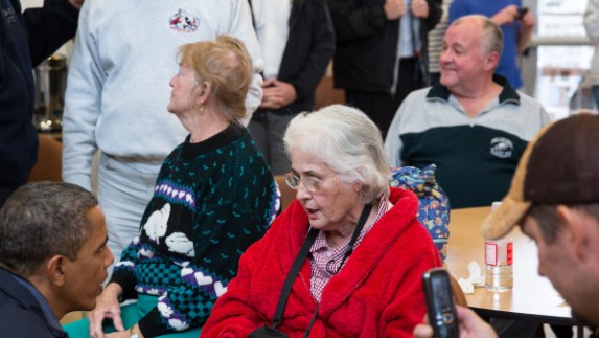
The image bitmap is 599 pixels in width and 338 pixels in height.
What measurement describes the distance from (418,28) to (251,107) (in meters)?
3.11

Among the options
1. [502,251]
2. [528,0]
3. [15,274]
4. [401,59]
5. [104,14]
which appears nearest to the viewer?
[15,274]

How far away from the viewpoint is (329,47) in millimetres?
5603

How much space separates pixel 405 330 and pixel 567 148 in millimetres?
873

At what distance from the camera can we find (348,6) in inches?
241

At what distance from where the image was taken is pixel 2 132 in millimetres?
2914

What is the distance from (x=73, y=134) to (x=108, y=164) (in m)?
0.17

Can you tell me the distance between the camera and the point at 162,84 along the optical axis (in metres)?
3.40

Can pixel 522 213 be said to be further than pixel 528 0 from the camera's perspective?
No

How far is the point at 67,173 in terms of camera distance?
3.50m

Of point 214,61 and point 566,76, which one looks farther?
point 566,76

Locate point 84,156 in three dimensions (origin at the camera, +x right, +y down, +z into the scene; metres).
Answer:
(-0.70, -0.04, 3.50)

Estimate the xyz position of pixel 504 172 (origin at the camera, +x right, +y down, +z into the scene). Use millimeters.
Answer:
(732, 11, 3943)

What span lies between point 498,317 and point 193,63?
1033 millimetres

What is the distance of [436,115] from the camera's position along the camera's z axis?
4.05 meters

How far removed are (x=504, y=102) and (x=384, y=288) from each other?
1870 mm

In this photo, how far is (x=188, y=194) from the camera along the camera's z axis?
2.82 meters

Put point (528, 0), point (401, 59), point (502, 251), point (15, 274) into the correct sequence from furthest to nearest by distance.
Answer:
point (528, 0) → point (401, 59) → point (502, 251) → point (15, 274)

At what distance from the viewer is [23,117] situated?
118 inches

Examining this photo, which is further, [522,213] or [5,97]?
[5,97]

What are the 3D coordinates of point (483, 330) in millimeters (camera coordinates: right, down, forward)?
(274, 241, 1643)

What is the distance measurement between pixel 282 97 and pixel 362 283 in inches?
116

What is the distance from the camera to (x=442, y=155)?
13.0 ft
